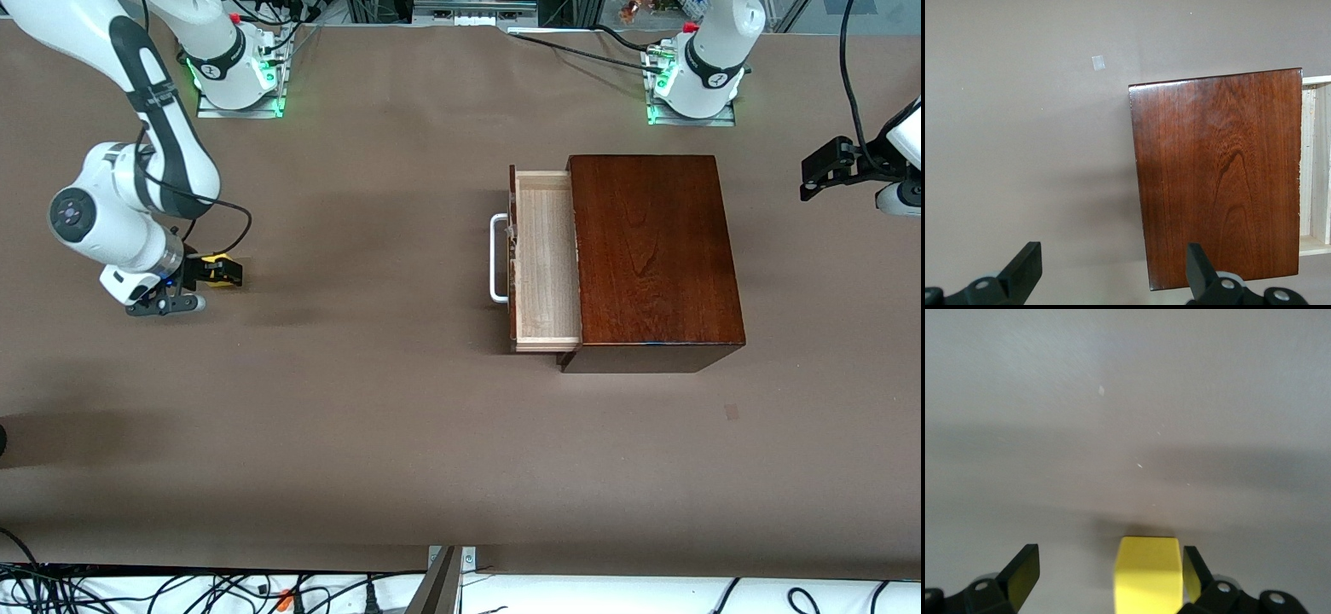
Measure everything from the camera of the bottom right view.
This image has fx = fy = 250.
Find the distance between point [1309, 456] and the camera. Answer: 0.187 metres.
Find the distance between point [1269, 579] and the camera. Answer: 0.214 metres.
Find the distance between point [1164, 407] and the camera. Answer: 0.190 metres.
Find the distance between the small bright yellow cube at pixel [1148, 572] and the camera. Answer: 0.168 metres.
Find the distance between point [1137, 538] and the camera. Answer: 0.212 metres.
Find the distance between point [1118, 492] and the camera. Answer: 0.211 metres.
